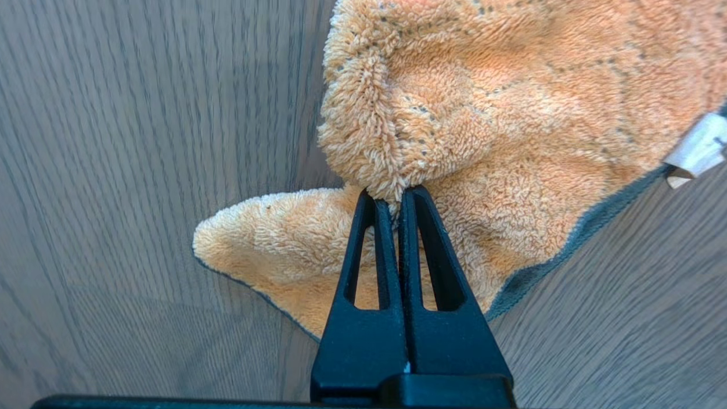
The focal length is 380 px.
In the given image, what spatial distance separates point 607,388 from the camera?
26.1 centimetres

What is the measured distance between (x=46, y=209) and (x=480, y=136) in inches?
9.77

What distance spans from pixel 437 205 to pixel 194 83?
4.84 inches

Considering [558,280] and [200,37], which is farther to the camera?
[558,280]

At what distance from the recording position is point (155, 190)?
20.5 centimetres

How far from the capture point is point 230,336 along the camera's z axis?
0.270m

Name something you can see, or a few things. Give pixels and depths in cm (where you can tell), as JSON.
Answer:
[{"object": "small white tag", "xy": [699, 149], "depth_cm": 13.1}, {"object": "cloth", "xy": [454, 111]}, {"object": "floor", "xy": [136, 169], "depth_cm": 19.9}]

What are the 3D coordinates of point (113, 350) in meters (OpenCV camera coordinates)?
(-0.200, 0.116, 0.297)

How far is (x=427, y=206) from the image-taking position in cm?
10.7

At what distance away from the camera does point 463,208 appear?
0.131 m

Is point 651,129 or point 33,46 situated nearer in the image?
point 651,129

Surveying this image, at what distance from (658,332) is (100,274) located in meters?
0.359

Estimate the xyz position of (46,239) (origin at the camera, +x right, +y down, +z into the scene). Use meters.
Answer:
(-0.200, 0.022, 0.234)

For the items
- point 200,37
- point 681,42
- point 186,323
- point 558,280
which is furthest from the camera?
point 186,323

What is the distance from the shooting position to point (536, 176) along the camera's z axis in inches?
5.23

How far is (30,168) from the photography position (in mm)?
205

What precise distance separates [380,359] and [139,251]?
0.215 meters

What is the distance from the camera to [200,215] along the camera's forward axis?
211 millimetres
